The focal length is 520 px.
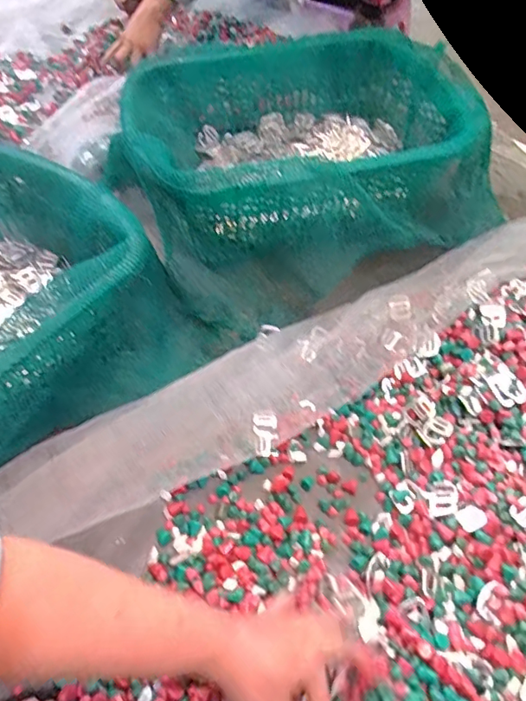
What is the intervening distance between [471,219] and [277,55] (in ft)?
1.360

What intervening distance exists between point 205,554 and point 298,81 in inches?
30.08

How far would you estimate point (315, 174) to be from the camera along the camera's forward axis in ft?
2.102

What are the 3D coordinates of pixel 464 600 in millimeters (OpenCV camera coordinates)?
(184, 229, 472)

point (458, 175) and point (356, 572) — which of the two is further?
point (458, 175)

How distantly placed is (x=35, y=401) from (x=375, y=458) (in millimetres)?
357

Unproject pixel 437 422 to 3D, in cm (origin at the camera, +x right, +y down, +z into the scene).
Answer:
(19.3, 8.0, 57.0)

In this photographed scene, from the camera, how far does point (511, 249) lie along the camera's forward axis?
0.676m

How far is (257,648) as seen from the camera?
0.355 meters

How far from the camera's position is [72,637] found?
27.7 cm

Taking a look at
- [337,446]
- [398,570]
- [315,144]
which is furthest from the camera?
[315,144]

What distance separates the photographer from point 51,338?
19.25 inches

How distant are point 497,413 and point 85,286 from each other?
1.460ft

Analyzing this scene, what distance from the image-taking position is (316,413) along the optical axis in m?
0.600

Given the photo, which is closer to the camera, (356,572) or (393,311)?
(356,572)

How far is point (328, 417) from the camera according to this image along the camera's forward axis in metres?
0.598

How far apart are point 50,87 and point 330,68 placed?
0.627 meters

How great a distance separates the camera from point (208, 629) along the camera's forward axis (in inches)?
13.26

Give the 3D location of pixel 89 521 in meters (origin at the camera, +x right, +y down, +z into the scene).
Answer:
(-0.159, 0.157, 0.473)

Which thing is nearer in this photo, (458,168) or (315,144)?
(458,168)

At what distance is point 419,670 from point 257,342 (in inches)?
14.06

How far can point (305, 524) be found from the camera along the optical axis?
0.527 metres

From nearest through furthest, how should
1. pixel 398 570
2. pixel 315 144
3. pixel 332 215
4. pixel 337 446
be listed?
pixel 398 570 → pixel 337 446 → pixel 332 215 → pixel 315 144
